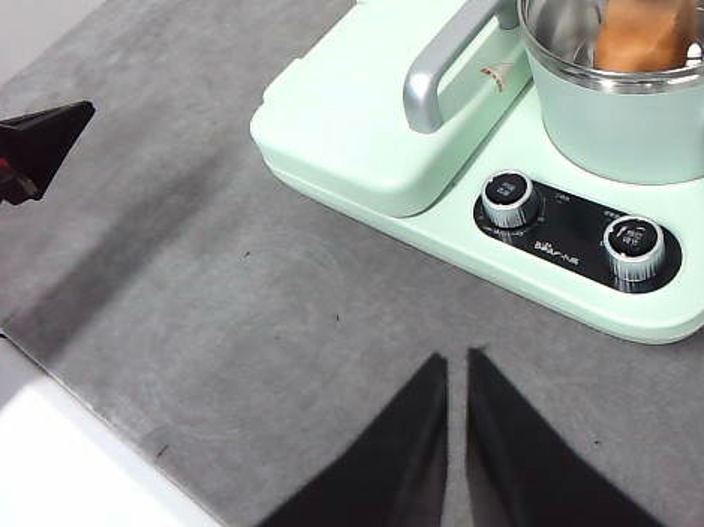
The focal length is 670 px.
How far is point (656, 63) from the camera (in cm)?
38.6
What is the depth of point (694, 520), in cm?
35.4
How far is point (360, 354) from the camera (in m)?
0.46
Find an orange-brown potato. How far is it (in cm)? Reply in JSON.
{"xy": [649, 27], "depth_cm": 38.8}
